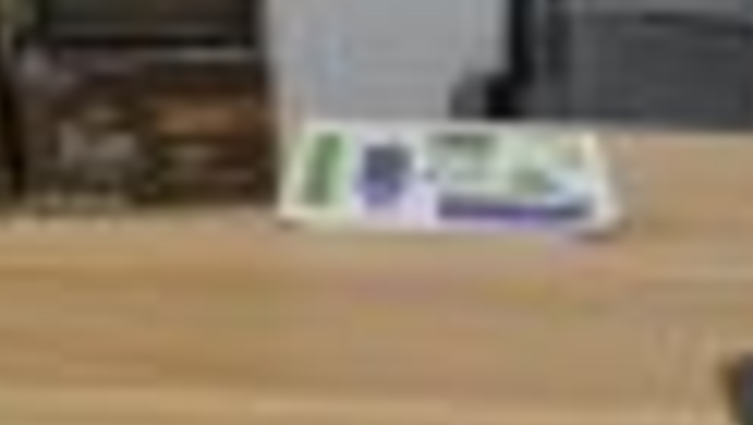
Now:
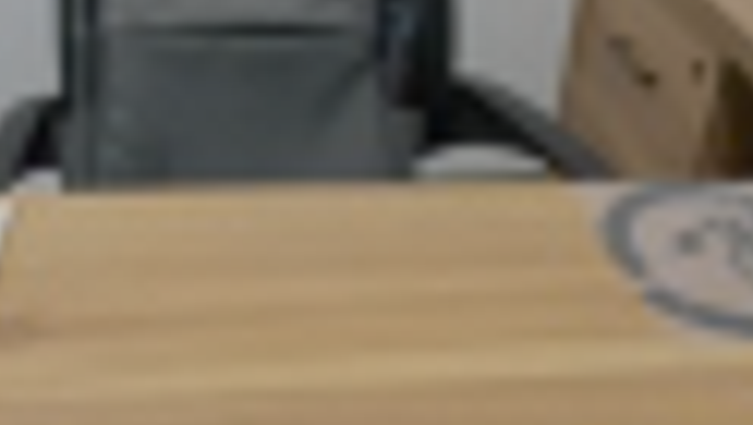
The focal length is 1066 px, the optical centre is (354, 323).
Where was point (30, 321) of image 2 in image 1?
[661, 221]
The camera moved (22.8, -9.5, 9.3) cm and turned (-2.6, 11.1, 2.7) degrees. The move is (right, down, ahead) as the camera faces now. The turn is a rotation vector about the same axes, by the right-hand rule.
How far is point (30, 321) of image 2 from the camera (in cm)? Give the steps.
Same point in image 1: (661, 221)
Lens distortion: too large to triangulate
Depth by eye ~ 54.8 cm
